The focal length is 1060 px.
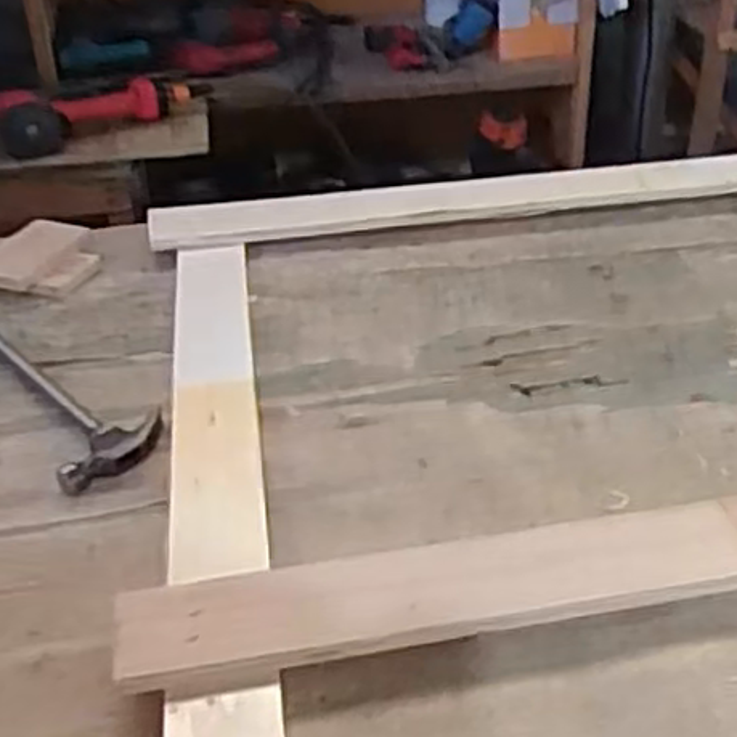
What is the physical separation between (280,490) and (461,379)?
21.0 centimetres

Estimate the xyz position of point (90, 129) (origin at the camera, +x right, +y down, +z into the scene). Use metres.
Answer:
(-0.415, -0.358, 1.567)

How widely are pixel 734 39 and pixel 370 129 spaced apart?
0.747 metres

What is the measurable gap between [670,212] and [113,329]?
636mm

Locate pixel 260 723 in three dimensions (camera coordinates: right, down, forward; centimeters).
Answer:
(-6.4, 21.0, 65.4)

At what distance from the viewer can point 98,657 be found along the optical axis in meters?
0.716

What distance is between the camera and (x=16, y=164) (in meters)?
1.501

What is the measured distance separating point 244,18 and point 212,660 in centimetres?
155.8

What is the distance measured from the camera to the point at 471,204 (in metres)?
1.160

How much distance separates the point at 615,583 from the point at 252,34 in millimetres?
1517

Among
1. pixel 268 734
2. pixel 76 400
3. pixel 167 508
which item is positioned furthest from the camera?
pixel 76 400

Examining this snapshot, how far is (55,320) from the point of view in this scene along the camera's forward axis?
1027mm

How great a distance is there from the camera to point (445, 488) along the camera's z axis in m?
0.834

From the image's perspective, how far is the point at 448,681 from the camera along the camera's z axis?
0.691m

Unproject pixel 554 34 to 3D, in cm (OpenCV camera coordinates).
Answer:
(35.1, -63.0, 194.6)

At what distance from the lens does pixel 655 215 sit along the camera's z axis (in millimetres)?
1195

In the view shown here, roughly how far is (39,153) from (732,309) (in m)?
0.998

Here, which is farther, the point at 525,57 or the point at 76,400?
the point at 525,57

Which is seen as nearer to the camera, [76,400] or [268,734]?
[268,734]

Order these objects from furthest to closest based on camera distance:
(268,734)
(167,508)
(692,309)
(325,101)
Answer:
(325,101)
(692,309)
(167,508)
(268,734)

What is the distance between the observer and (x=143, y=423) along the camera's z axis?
88.5 centimetres

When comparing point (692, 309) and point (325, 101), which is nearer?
point (692, 309)

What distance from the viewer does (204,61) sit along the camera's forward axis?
1862mm
